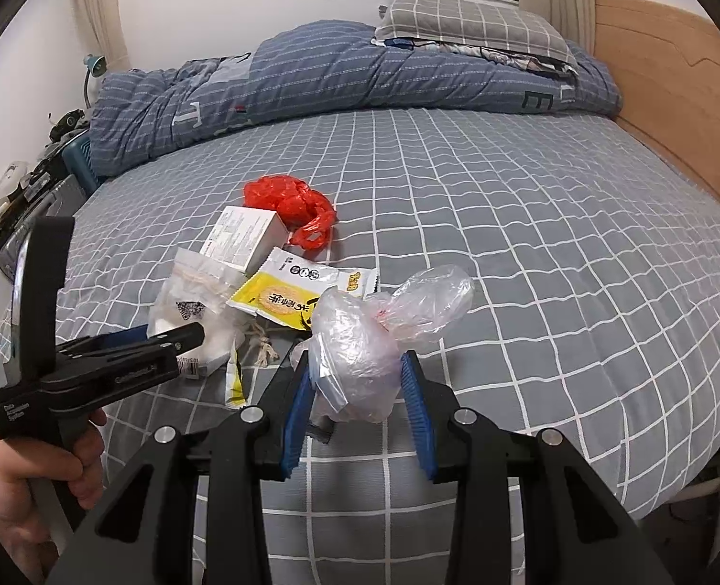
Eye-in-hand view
What is the distance between the camera and the surface at x=407, y=95? I need it in cm. Answer in a sentence.
=> The image puts the surface at x=407, y=95 at a depth of 67.6 cm.
Which object has the greater depth, the surface at x=551, y=398 or the surface at x=332, y=319? Answer in a sentence.
=> Between the surface at x=551, y=398 and the surface at x=332, y=319, the object deeper in the scene is the surface at x=551, y=398.
Estimate the real-world distance between the surface at x=407, y=95 and the surface at x=418, y=150. I need it in cm. Answer in a sentence.
=> A straight line from the surface at x=407, y=95 to the surface at x=418, y=150 would be 34.0 cm long.
Give me the depth of the surface at x=368, y=286. I need it in cm. Answer in a sentence.
=> The image puts the surface at x=368, y=286 at a depth of 25.7 cm.
Depth to the surface at x=351, y=526, please. I need it in cm. Answer in a sentence.
=> The camera sees the surface at x=351, y=526 at a depth of 13.7 cm.
Estimate how far from the lens the surface at x=597, y=260 is. I need it in cm. Use a full sentence.
=> The camera's distance to the surface at x=597, y=260 comes out to 25.1 cm.
From the camera, how far is the surface at x=418, y=150? I need it in cm. Answer in a sentence.
=> In this image, the depth of the surface at x=418, y=150 is roughly 48.9 cm.
